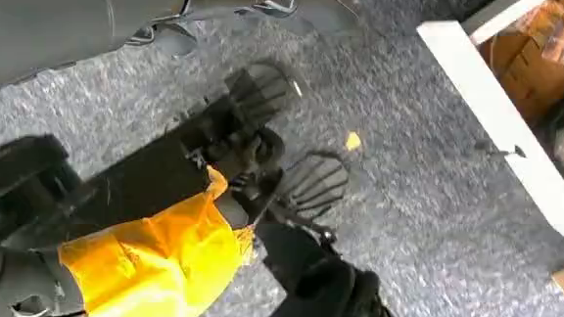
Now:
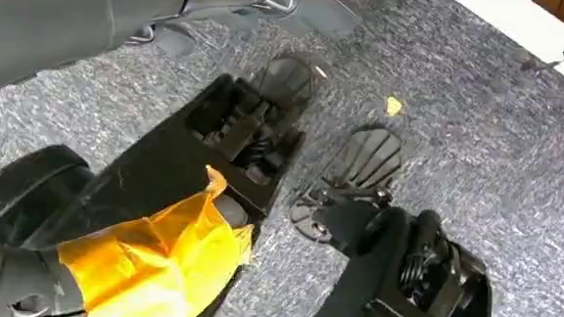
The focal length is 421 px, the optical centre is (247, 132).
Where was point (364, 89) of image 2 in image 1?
[332, 117]
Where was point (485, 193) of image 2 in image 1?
[406, 241]
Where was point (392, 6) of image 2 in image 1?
[382, 49]
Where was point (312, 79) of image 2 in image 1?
[287, 93]
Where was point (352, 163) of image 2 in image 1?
[300, 183]
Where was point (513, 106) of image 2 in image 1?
[456, 173]
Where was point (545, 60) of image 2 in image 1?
[499, 146]
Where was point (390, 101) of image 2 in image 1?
[351, 135]
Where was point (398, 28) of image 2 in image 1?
[380, 72]
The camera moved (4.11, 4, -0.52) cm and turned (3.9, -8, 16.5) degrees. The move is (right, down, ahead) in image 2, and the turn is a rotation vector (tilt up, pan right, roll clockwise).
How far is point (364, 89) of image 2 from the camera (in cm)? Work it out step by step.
In image 1: (332, 117)
Lens distortion: small
With the camera's turn undone = (332, 117) rotated by (-3.9, 8, -16.5) degrees = (390, 112)
Shift in x = 390 - 364 = 26 px
Pixels from centre = 390 - 247 = 143 px
Depth = (focal length * move right - pixels from centre * move ahead) / shift = (421 * 4.11 - 143 * (-0.52)) / 26 = (1730.31 - (-74.36)) / 26 = 1804.67 / 26 = 69.4 cm
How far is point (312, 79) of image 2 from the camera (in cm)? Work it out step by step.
In image 1: (287, 93)
Lens distortion: small
With the camera's turn undone = (287, 93) rotated by (-3.9, 8, -16.5) degrees = (337, 102)
Shift in x = 337 - 312 = 25 px
Pixels from centre = 337 - 247 = 90 px
Depth = (focal length * move right - pixels from centre * move ahead) / shift = (421 * 4.11 - 90 * (-0.52)) / 25 = (1730.31 - (-46.8)) / 25 = 1777.11 / 25 = 71.1 cm
